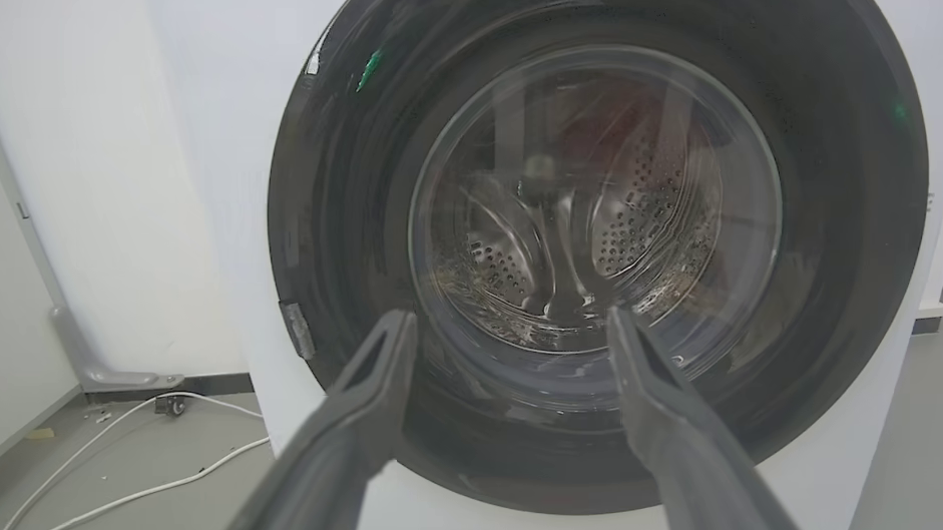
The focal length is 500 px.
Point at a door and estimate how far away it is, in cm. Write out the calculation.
Pixel: (846, 248)
Opposite edges: (269, 230), (923, 230)
Size in pixels = 923 - 269 = 654 px
Actual size ≈ 48.5 cm
Distance from the camera = focal length * actual size / size in pixels = 500 * 48.5 / 654 = 37.1 cm
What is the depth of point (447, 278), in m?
0.434
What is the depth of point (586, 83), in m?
0.369
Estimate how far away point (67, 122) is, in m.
0.868
